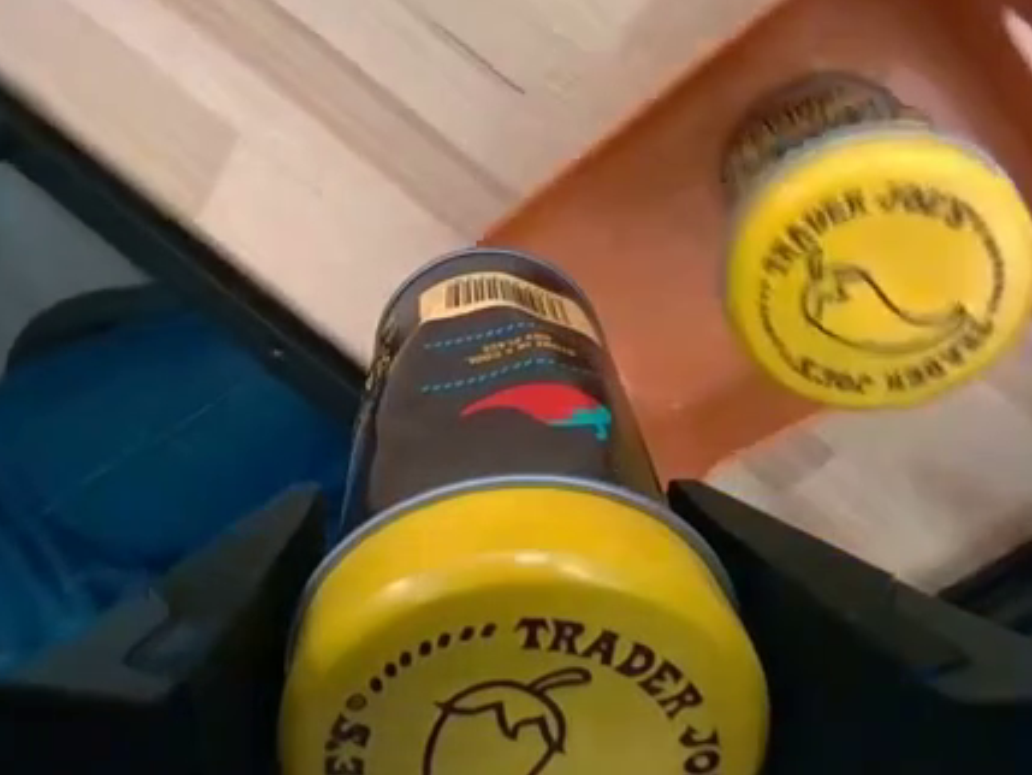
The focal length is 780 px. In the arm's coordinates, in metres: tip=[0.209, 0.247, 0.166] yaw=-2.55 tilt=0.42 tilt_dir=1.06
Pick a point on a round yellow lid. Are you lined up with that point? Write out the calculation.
Round yellow lid: pixel (525, 602)
Going straight down, the gripper lands at: (506, 517)
Error right in the image ≈ 0.011 m
Error up in the image ≈ 0.022 m (as if seen from straight overhead; perspective puts the point's pixel below the landing spot)
Image right, in the arm's axes = (cos(yaw), sin(yaw)) = (cos(-2.55), sin(-2.55)) = (-0.830, -0.558)
Image up, in the arm's axes = (-sin(yaw), cos(yaw)) = (0.558, -0.830)
Move = error right × image right + error up × image up = 0.011 × (-0.830, -0.558) + 0.022 × (0.558, -0.830) = (0.003, -0.024) m
Target = tip + move = (0.209, 0.247) + (0.003, -0.024) = (0.212, 0.223) m
Distance to move = √(0.003² + (-0.024)²) = 0.024 m
Lined up (within 0.02 m)? 0.024 ≥ 0.02, so no
